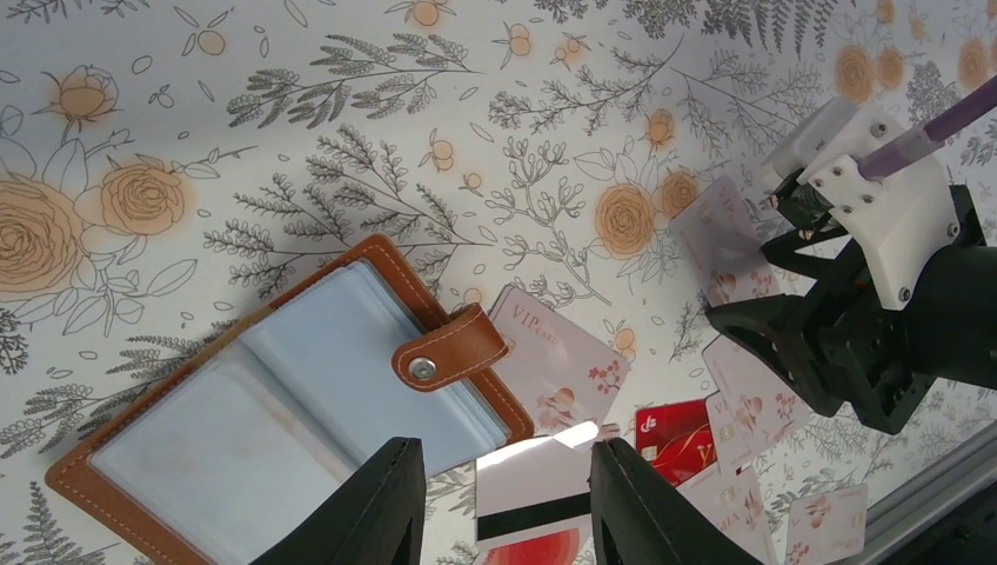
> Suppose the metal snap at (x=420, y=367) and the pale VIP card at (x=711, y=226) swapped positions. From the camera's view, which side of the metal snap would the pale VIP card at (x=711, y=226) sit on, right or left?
left
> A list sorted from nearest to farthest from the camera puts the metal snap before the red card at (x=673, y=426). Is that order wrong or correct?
correct
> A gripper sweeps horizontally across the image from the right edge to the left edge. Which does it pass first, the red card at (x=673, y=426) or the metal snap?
the red card
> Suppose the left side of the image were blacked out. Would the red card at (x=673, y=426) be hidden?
no
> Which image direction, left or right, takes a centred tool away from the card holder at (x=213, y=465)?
right
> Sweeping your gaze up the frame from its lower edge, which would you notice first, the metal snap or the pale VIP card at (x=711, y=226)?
the metal snap
